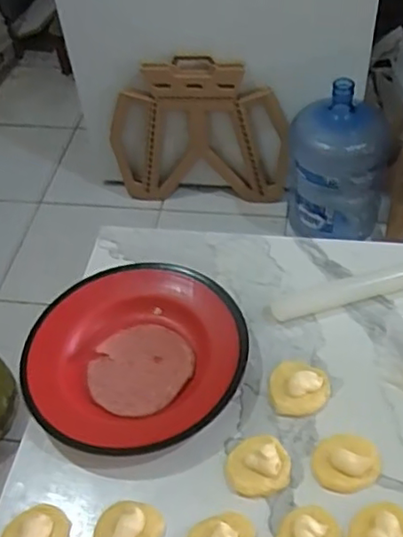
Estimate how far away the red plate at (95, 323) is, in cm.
60.6
